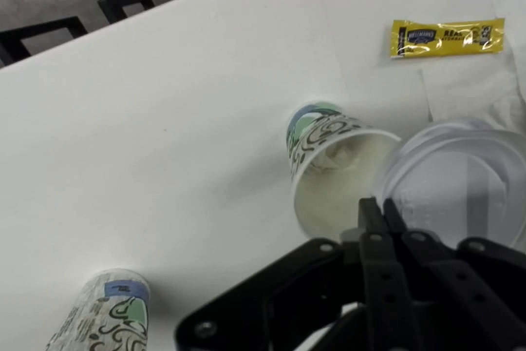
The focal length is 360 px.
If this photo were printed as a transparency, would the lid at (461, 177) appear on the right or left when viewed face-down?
left
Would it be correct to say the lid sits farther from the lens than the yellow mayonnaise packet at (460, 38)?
no
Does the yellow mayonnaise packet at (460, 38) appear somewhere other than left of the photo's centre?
yes
